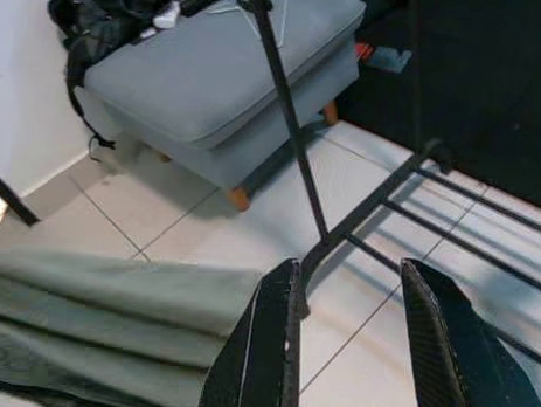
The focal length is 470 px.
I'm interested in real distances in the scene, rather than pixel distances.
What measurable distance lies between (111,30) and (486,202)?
0.887 m

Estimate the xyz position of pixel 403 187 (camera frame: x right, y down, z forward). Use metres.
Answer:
(0.319, -0.037, 1.106)

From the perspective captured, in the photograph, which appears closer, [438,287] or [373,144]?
[438,287]

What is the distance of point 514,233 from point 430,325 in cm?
99.5

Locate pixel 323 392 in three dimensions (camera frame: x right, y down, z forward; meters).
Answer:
(0.096, 0.345, 0.844)

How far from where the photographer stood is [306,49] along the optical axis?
973 mm

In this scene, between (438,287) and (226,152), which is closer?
(438,287)

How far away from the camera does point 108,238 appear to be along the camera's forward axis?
1214mm

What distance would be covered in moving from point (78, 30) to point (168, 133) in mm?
390

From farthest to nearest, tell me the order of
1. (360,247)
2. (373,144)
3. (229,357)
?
(373,144) > (360,247) > (229,357)

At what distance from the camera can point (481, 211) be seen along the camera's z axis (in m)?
1.006

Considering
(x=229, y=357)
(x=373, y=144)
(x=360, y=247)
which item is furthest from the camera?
(x=373, y=144)

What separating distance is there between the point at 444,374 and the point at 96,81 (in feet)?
3.601

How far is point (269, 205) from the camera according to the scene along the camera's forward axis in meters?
1.173

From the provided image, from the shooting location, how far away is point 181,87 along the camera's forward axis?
938mm

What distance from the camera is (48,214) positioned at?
4.373ft

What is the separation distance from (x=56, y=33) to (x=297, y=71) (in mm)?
595

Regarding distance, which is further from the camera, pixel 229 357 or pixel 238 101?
pixel 238 101

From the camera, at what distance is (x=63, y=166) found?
1311 millimetres

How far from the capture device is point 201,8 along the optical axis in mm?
1126

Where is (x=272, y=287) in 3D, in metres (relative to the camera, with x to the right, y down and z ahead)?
(0.000, 0.017, 0.093)

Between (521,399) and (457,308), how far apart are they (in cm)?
2.0

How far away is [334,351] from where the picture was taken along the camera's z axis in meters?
0.887
